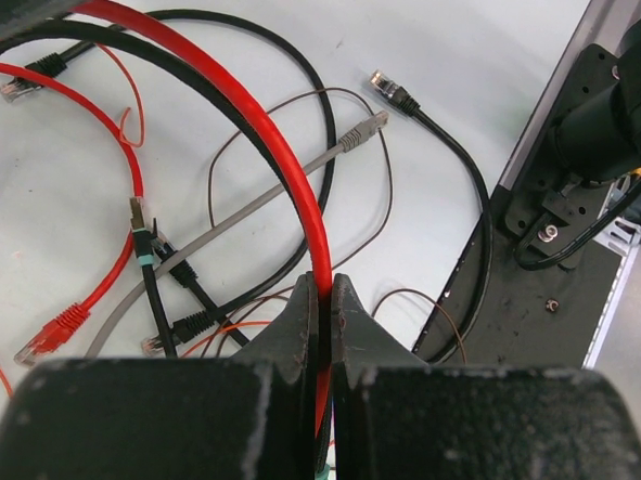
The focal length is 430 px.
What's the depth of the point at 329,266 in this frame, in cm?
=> About 13.1 cm
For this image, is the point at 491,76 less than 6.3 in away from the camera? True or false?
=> False
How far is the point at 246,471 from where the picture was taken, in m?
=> About 0.032 m
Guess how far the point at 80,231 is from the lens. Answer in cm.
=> About 27.1 cm
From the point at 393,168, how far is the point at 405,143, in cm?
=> About 2.3 cm
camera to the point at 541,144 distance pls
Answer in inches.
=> About 12.9 in
